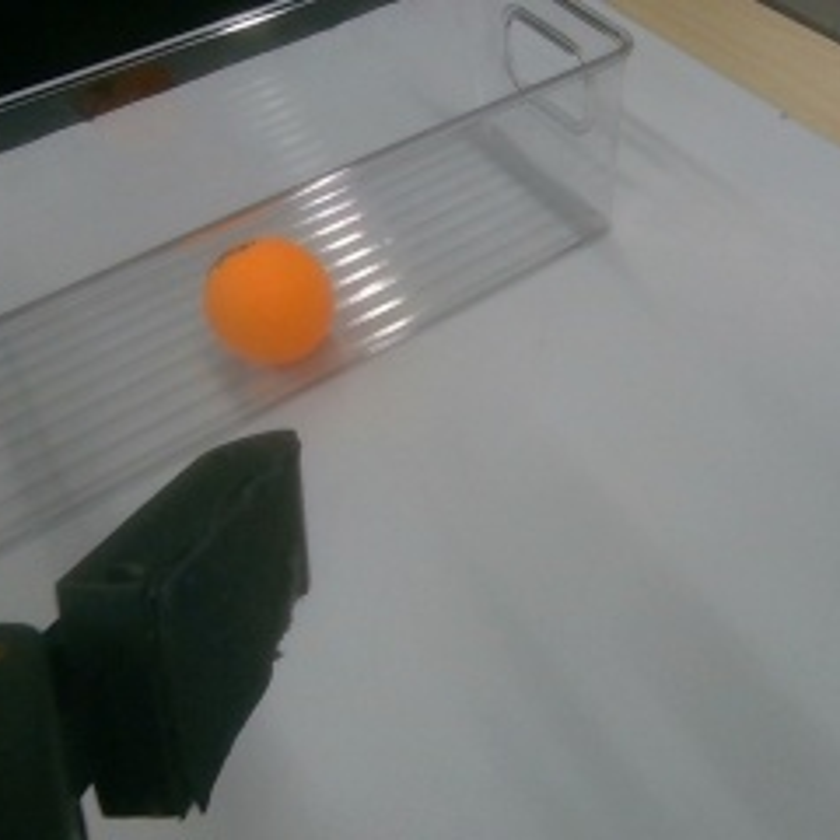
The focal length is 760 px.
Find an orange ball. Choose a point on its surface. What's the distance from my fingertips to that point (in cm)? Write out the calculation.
Where the fingertips would meet: pixel (580, 464), depth ≈ 11.2 cm
Orange ball: pixel (267, 295), depth ≈ 23.1 cm
Ahead = object depth - fingertip depth = 23.1 - 11.2 = 11.9 cm
Right of the fingertips ≈ -8.6 cm
Down from the fingertips ≈ -4.4 cm
Distance = sqrt(ahead^2 + right^2 + down^2) = sqrt(11.9^2 + (-8.6)^2 + (-4.4)^2) = 15.3 cm
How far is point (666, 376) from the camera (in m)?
0.251
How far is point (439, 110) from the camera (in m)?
0.326
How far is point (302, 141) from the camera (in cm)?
30.4
